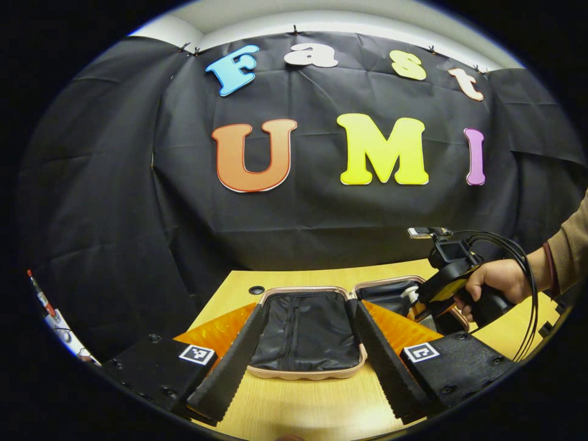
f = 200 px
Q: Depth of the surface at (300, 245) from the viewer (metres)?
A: 0.684 metres.
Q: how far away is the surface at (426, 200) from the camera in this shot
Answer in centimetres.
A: 60.5 centimetres.
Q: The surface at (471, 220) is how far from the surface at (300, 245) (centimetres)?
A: 76.0 centimetres.
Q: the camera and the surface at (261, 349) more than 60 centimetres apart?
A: No.
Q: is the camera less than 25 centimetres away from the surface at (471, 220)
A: No.
